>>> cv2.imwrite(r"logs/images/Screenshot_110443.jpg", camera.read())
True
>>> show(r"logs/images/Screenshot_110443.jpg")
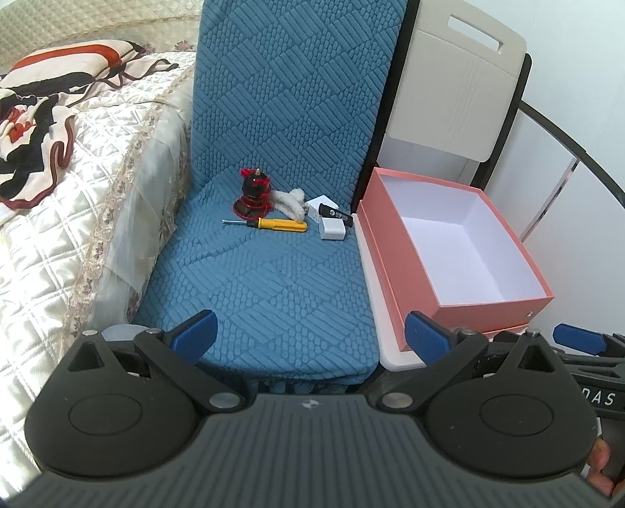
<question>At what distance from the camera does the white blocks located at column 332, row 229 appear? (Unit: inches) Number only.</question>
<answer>22.0</answer>
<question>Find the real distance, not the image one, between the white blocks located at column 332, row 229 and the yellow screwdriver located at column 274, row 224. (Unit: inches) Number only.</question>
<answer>4.4</answer>
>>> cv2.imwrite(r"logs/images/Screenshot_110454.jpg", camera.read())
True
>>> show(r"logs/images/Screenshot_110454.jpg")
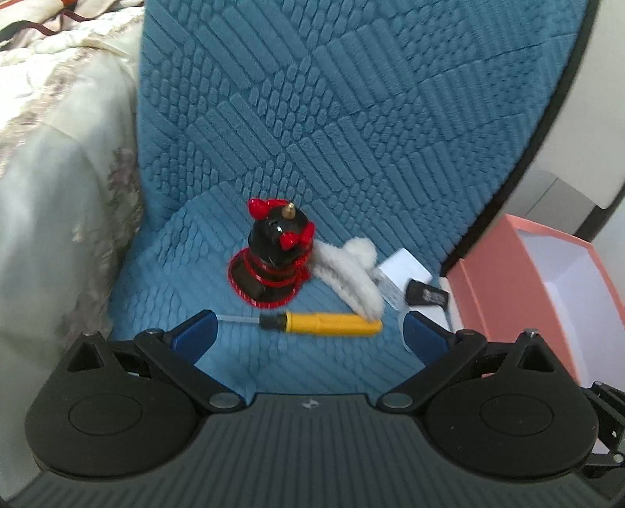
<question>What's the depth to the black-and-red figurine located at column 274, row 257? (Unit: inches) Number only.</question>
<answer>9.3</answer>
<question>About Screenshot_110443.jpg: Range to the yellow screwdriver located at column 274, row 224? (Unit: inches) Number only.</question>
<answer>21.8</answer>
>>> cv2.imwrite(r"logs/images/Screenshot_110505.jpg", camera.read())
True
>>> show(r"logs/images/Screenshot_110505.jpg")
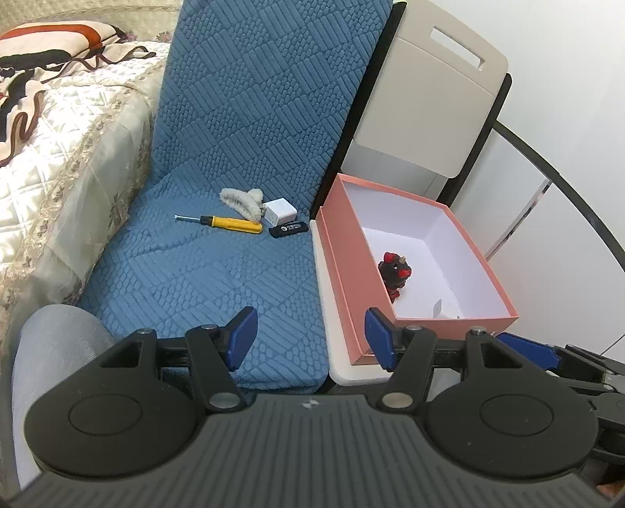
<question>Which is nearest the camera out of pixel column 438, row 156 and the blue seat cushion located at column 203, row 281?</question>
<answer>blue seat cushion located at column 203, row 281</answer>
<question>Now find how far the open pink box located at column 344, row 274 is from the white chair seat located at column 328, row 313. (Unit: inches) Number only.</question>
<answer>2.7</answer>
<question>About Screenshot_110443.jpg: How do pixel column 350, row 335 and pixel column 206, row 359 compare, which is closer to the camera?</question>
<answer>pixel column 206, row 359</answer>
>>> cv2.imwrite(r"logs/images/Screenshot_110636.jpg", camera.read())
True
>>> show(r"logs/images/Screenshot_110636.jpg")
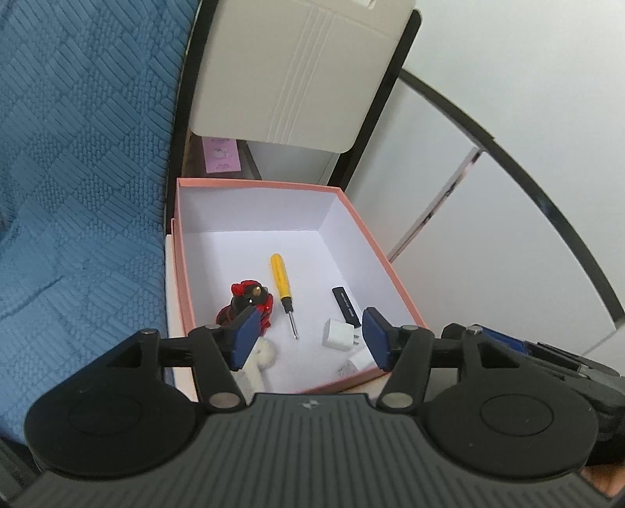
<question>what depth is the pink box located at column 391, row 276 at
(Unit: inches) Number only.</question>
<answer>17.5</answer>
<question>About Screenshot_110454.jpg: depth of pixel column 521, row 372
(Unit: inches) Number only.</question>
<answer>2.4</answer>
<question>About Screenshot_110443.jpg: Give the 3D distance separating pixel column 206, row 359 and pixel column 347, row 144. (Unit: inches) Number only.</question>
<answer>18.2</answer>
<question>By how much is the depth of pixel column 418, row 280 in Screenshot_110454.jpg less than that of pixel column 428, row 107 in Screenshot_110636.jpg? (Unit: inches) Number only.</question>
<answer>6.9</answer>
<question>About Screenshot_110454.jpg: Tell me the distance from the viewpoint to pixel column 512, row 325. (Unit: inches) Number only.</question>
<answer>9.4</answer>
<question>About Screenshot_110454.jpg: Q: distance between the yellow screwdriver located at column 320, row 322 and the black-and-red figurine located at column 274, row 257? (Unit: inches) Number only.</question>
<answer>2.8</answer>
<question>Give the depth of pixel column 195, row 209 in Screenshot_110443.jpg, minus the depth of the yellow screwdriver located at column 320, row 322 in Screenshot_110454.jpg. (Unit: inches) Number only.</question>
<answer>12.2</answer>
